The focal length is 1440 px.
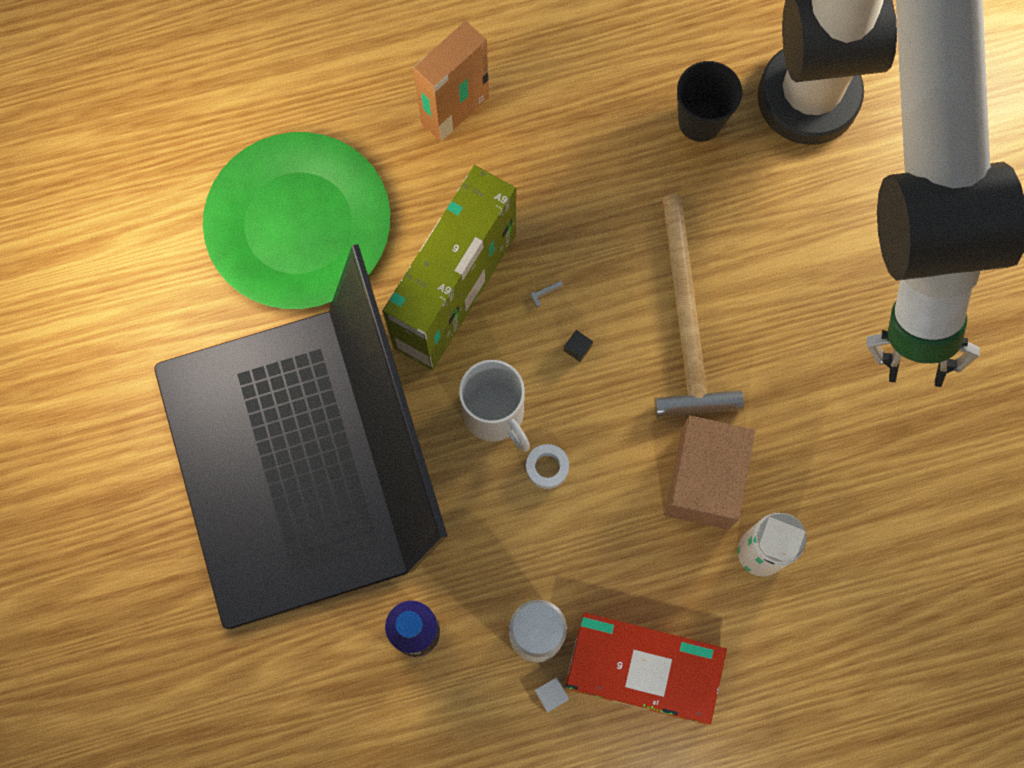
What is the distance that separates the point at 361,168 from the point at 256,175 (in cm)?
14.0

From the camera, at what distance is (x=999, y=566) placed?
1.801 metres

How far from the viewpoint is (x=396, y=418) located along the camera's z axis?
5.420ft

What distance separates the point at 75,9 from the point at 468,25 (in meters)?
0.581

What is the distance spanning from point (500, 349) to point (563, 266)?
0.458ft

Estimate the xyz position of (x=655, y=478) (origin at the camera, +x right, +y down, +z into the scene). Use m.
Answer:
(0.182, 0.120, 1.827)

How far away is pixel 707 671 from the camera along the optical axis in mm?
1708

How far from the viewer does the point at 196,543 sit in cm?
180.6

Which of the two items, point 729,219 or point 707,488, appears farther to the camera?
point 729,219

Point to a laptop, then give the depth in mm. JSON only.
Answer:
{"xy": [301, 459], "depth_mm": 1820}

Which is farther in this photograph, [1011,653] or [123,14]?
[123,14]

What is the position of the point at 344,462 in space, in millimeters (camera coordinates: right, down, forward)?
(-211, 99, 1818)

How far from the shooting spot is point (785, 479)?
182.6cm

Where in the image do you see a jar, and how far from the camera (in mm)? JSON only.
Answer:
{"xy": [772, 544], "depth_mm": 1661}

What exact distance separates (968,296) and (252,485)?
888 millimetres

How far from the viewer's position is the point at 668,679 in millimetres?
1706

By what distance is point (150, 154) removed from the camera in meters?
1.930

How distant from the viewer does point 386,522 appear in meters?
1.801
